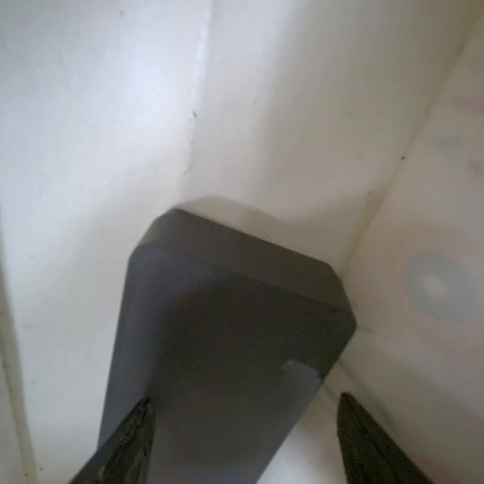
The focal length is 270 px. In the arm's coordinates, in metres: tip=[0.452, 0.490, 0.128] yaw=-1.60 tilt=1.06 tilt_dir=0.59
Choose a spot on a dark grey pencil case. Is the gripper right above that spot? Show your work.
Dark grey pencil case: pixel (225, 314)
Going straight down, the gripper lands at: (240, 404)
Gap right in the picture ≈ 0.012 m (measured parallel to the ground, though from here the point appears left of the landing spot)
Gap up in the picture ≈ 0.026 m
Picture right, in the arm's axes = (cos(yaw), sin(yaw)) = (cos(-1.60), sin(-1.60)) = (-0.029, -1.000)
Picture up, in the arm's axes = (-sin(yaw), cos(yaw)) = (1.000, -0.029)
Move = gap right * picture right + gap up * picture up = 0.012 * (-0.029, -1.000) + 0.026 * (1.000, -0.029) = (0.026, -0.013) m
Target = tip + move = (0.452, 0.490) + (0.026, -0.013) = (0.478, 0.477) m
Length of the move = sqrt(0.026^2 + (-0.013)^2) = 0.029 m
Lined up (within 0.02 m)? 0.029 >= 0.02, so no
